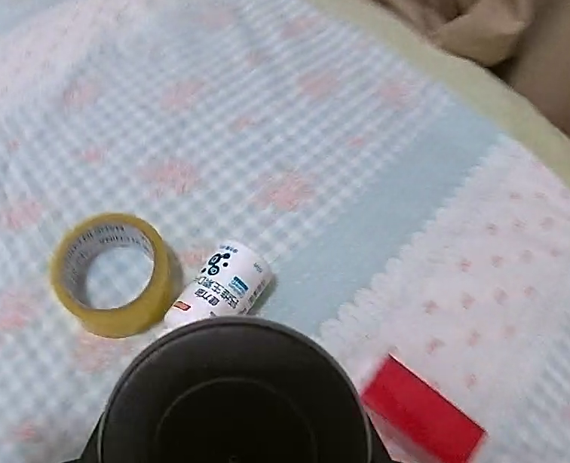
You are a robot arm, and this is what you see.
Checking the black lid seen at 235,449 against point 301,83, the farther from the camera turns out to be point 301,83.
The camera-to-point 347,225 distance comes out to 0.417 m.
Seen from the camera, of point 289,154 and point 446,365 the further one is point 289,154.
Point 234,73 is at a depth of 0.506 m.
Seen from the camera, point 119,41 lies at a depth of 0.523 m.
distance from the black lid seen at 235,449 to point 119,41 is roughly 0.561 m
